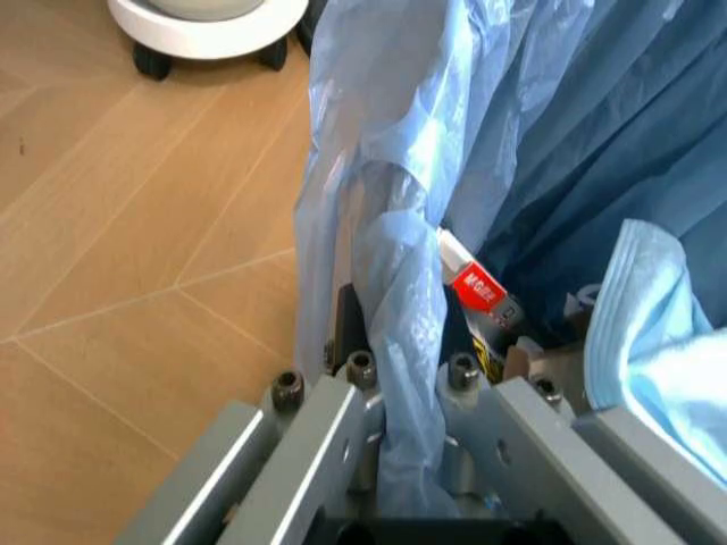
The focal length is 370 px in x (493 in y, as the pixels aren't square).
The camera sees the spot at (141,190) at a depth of 24 inches.
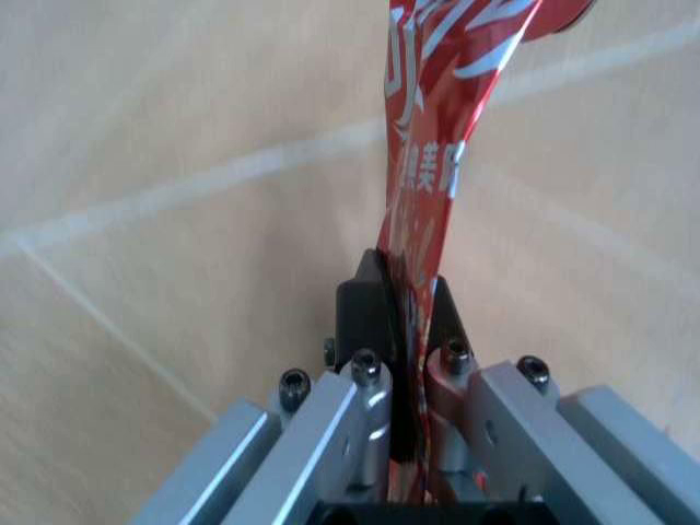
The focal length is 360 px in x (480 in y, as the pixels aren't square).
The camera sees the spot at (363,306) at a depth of 4 inches.
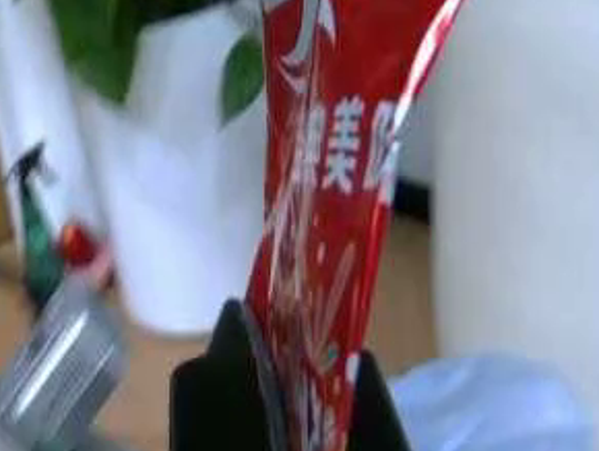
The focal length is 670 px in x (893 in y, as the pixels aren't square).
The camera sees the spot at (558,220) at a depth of 22 inches.
